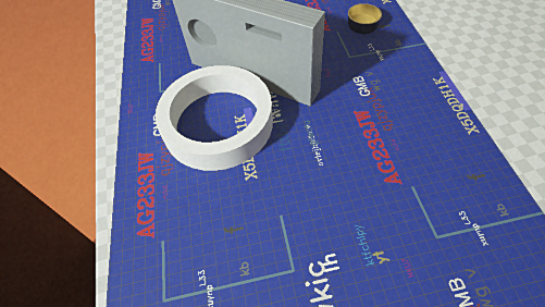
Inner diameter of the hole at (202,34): 3.2 centimetres
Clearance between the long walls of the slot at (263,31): 0.8 centimetres
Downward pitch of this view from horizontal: 57°
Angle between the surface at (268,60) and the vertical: 0°
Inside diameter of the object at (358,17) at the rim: 3.3 centimetres
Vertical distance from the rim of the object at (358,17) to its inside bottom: 1.1 centimetres
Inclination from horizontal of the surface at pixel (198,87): 90°
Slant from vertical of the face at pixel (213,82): 0°
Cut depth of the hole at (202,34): 0.6 centimetres
